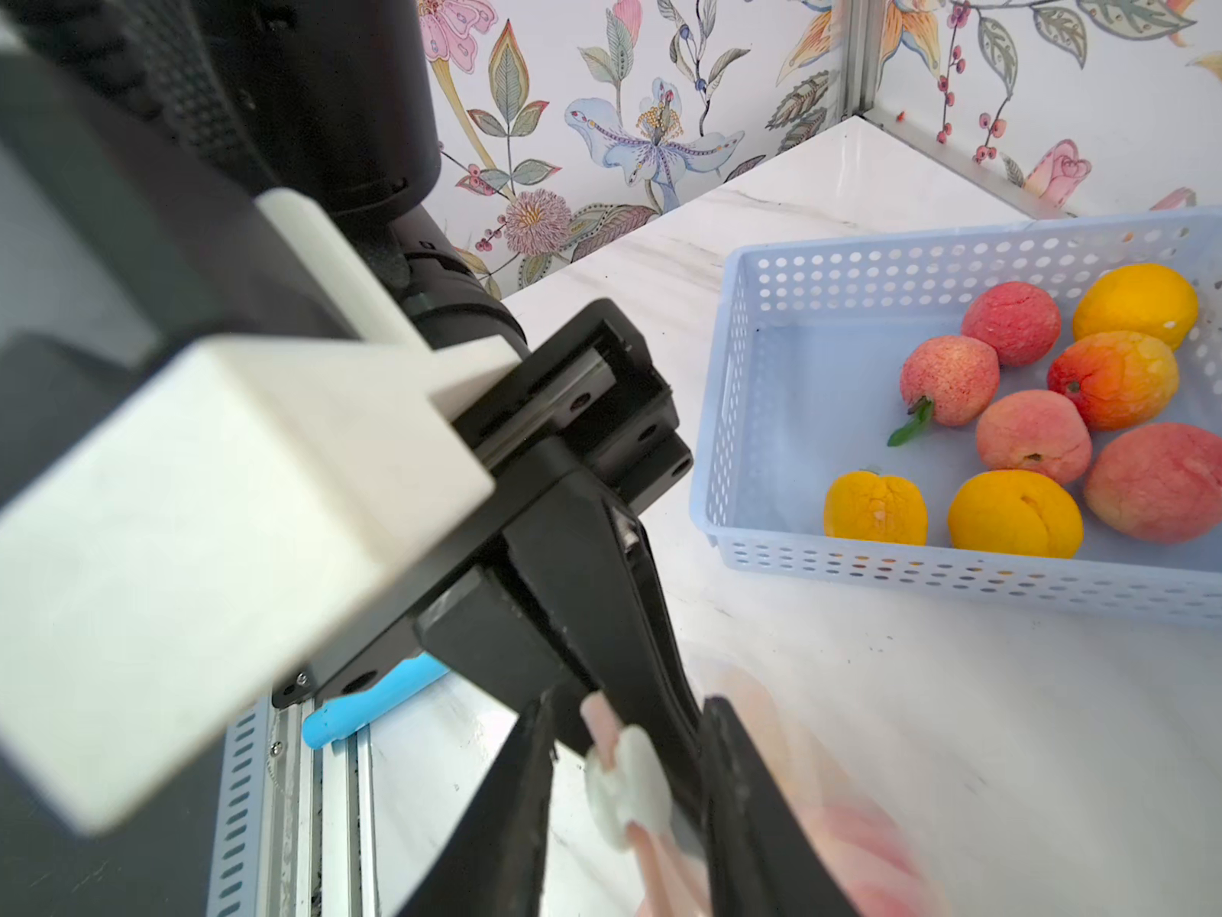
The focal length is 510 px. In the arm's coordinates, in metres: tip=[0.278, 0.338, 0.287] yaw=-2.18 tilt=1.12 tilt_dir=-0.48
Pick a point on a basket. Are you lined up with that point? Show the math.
Basket: pixel (830, 310)
Spot straight below the gripper: (625, 732)
Offset right in the picture: about 0.128 m
Offset up in the picture: about 0.346 m
Picture right, in the arm's axes = (cos(yaw), sin(yaw)) = (cos(-2.18), sin(-2.18)) = (-0.572, -0.820)
Picture up, in the arm's axes = (-sin(yaw), cos(yaw)) = (0.820, -0.572)
Move = offset right * picture right + offset up * picture up = 0.128 * (-0.572, -0.820) + 0.346 * (0.820, -0.572) = (0.211, -0.303) m
Target = tip + move = (0.278, 0.338) + (0.211, -0.303) = (0.489, 0.035) m
Distance to move = sqrt(0.211^2 + (-0.303)^2) = 0.369 m
Lined up (within 0.02 m)? 0.369 >= 0.02, so no
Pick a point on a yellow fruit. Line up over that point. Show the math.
Yellow fruit: pixel (1013, 513)
Spot straight below the gripper: (625, 732)
Offset right in the picture: about 0.181 m
Offset up in the picture: about 0.132 m
Picture right, in the arm's axes = (cos(yaw), sin(yaw)) = (cos(-2.18), sin(-2.18)) = (-0.572, -0.820)
Picture up, in the arm's axes = (-sin(yaw), cos(yaw)) = (0.820, -0.572)
Move = offset right * picture right + offset up * picture up = 0.181 * (-0.572, -0.820) + 0.132 * (0.820, -0.572) = (0.005, -0.224) m
Target = tip + move = (0.278, 0.338) + (0.005, -0.224) = (0.283, 0.114) m
Distance to move = sqrt(0.005^2 + (-0.224)^2) = 0.224 m
Lined up to begin with (within 0.02 m)? 0.224 >= 0.02, so no
